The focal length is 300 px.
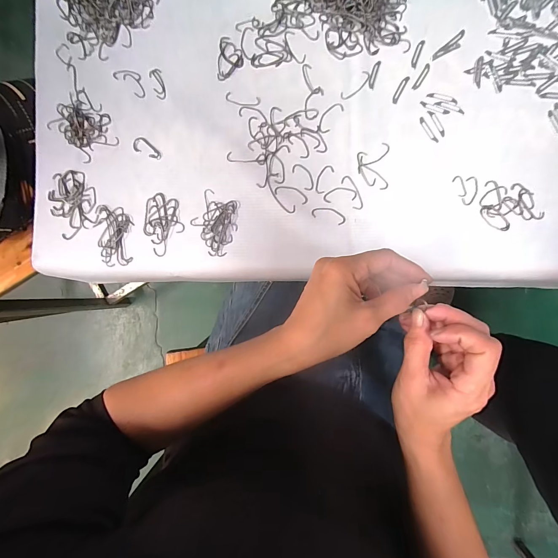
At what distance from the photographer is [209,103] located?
1.192 feet

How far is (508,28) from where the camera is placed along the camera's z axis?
13.25 inches

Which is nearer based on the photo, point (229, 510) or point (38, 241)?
point (229, 510)

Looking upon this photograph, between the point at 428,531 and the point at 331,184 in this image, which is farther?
the point at 331,184

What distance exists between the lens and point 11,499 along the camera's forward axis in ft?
0.60

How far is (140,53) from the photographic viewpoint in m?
0.37

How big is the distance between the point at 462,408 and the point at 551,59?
0.39 metres

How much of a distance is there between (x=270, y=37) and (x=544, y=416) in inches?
28.95

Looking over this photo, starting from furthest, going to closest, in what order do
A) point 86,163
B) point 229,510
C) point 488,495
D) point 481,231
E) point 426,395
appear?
point 488,495, point 86,163, point 481,231, point 229,510, point 426,395

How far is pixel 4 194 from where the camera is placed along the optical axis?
0.47 meters

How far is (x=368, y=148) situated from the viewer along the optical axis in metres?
0.35

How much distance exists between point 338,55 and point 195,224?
25.8 centimetres

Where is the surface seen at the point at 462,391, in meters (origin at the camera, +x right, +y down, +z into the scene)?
(0.132, 0.081, 0.219)

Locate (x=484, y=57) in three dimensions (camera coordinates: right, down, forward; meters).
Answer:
(0.230, -0.248, 0.339)

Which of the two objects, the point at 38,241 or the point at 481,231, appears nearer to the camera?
the point at 481,231

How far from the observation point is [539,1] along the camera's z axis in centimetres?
33.5

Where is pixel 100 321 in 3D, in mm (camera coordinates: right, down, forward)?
(-707, 170, 1206)

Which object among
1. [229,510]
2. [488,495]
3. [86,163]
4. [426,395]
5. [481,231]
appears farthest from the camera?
[488,495]

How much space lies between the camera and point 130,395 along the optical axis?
0.847 ft

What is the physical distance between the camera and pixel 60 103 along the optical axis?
1.230 feet

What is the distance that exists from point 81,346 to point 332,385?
4.179ft

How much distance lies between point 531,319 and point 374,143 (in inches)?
44.50

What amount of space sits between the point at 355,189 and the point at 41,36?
434 millimetres
